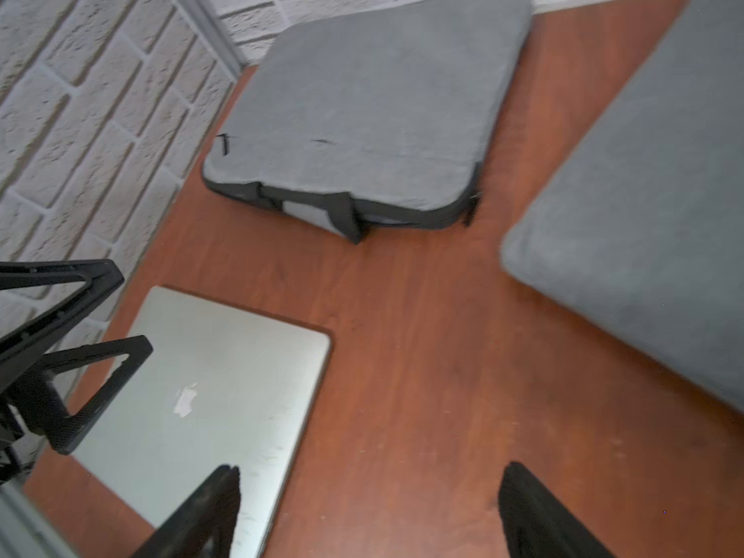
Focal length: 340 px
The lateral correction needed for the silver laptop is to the left.
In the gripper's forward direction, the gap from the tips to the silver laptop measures 214 mm.
